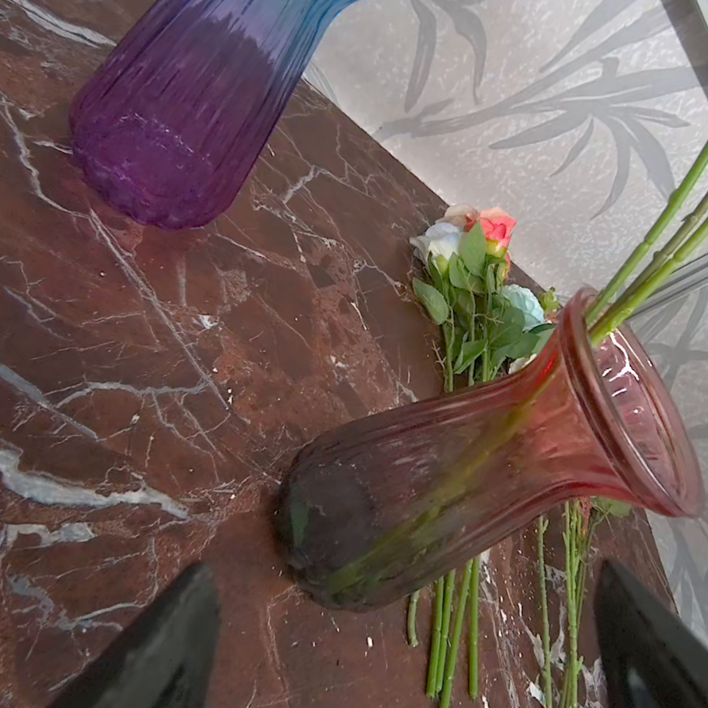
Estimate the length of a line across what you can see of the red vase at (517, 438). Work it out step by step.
Actual span ≈ 22.5 cm
Edges: (277, 508), (668, 395)
Apparent span = √((668 − 277)² + (508 − 395)²) = 407 px
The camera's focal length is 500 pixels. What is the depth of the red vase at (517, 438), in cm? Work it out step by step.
Depth = focal length × actual span / apparent span = 500 × 22.5 / 407 = 27.6 cm
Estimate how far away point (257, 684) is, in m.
0.255
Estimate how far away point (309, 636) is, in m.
0.287
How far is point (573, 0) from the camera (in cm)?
58.6
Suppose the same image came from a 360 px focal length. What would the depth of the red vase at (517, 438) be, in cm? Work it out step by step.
Depth = focal length × actual span / apparent span = 360 × 22.5 / 407 = 19.9 cm
